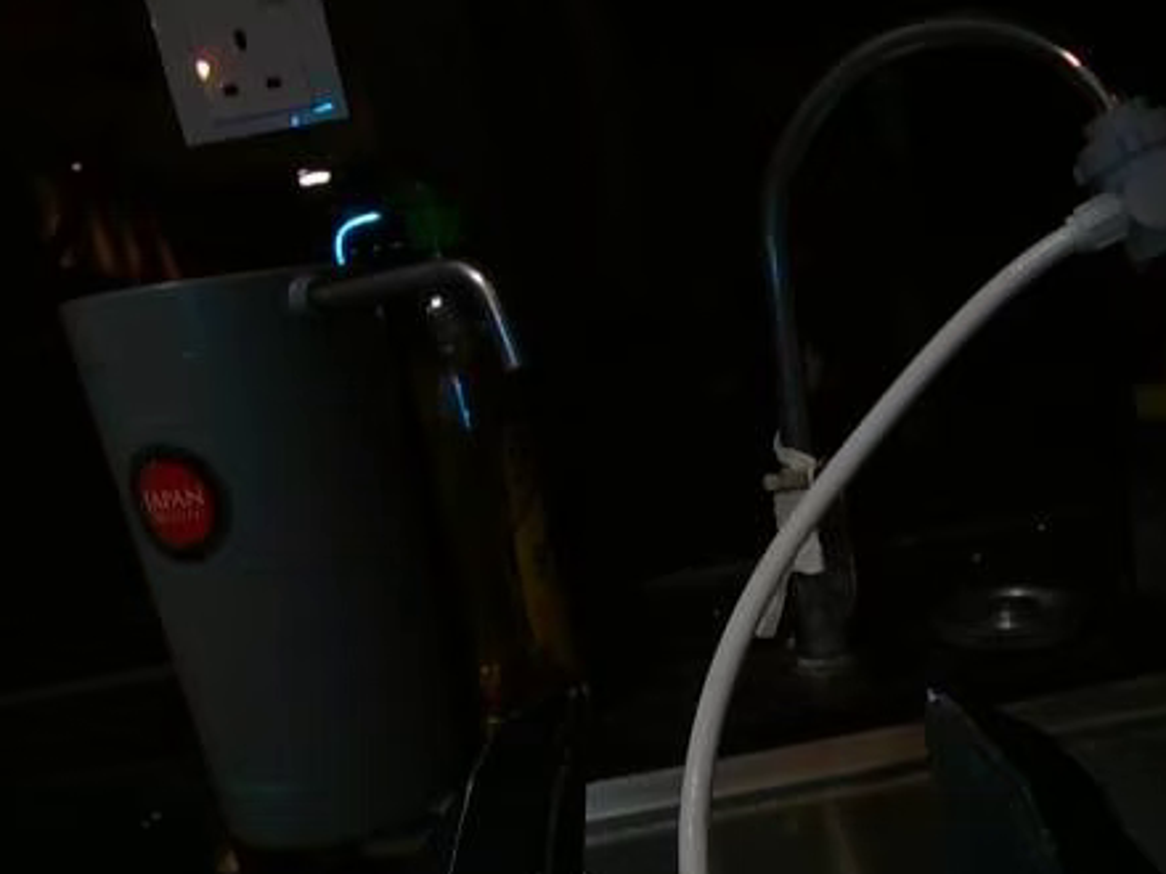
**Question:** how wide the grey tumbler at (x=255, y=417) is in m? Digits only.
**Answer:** 0.123

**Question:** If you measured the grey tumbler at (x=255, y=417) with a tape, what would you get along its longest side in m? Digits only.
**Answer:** 0.248

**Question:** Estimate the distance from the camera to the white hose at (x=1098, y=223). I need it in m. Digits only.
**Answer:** 0.415

